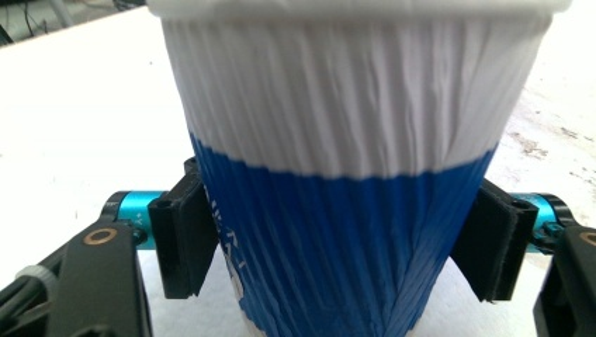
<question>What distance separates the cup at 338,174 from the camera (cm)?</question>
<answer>4.8</answer>
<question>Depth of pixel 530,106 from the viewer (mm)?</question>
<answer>194</answer>
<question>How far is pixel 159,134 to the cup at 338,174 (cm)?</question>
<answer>15.7</answer>
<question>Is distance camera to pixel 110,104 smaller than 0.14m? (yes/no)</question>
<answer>No</answer>
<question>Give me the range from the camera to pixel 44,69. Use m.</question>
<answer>0.226</answer>
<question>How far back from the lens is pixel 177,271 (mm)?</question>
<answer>74</answer>
